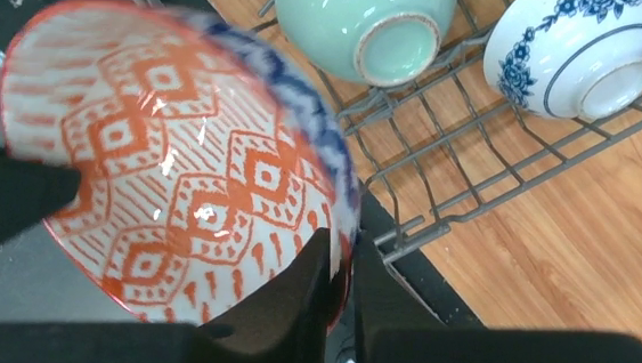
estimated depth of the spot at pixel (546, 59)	27.1 centimetres.
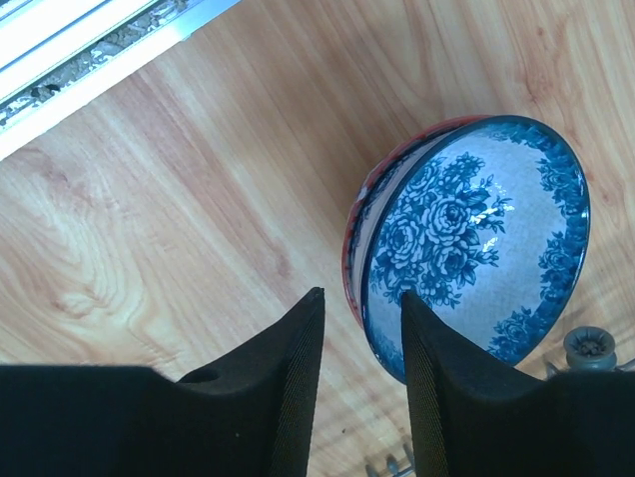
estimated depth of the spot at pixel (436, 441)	6.6 centimetres.
